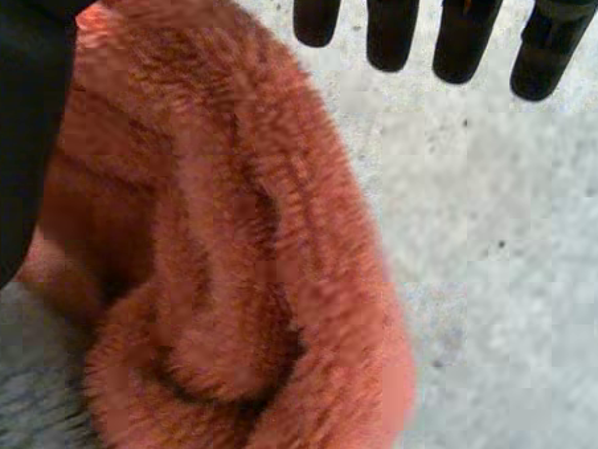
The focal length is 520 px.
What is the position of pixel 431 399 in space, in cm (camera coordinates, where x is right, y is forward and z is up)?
(13.8, 53.1, -18.1)

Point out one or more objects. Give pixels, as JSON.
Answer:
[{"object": "orange fleecy cloth", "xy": [244, 274]}]

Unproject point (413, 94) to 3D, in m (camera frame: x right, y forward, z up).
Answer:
(0.122, 0.567, 0.138)

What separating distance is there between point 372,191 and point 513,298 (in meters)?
0.185

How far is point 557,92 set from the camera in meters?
0.561

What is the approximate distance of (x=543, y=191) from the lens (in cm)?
55.1

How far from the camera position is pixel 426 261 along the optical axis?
547mm

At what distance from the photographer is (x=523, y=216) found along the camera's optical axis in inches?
21.61

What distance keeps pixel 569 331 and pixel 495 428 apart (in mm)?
126

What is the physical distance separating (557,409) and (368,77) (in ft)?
1.311

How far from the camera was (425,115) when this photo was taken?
564 millimetres

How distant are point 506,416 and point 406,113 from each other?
13.11 inches

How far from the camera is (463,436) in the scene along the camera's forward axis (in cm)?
52.5

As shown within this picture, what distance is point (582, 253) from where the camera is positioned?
1.780ft

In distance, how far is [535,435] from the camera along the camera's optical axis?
0.523 m
